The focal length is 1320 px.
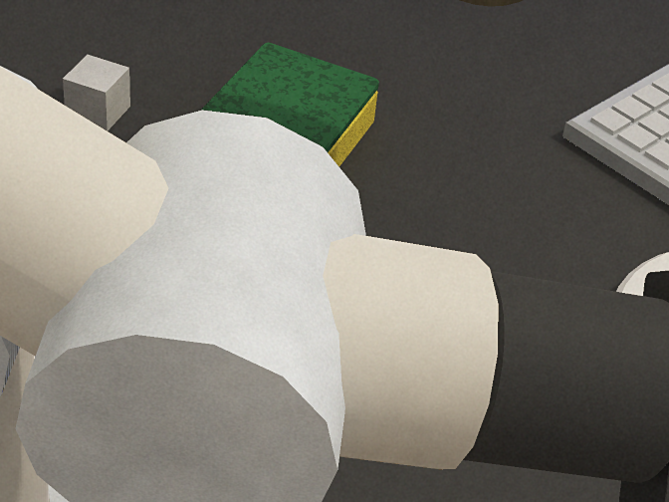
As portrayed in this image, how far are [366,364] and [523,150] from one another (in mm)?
436

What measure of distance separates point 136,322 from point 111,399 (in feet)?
0.078

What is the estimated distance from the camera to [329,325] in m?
0.320

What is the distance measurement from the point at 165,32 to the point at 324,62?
0.118m

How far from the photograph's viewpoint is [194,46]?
79.0 cm

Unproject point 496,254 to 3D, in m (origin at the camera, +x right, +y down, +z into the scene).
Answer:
(0.083, 0.002, 0.676)

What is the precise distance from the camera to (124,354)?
293 millimetres

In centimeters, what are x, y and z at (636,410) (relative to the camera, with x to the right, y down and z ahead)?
(7.9, 4.2, 34.6)

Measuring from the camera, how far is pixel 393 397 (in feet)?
1.077

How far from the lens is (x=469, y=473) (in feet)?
1.869

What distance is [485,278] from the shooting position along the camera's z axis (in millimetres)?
344

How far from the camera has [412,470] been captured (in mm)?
568

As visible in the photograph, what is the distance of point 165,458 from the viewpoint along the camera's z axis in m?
0.317

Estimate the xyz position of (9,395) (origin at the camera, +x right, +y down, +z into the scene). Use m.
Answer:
(-0.102, 0.046, 0.413)

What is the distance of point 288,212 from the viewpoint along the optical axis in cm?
33.0
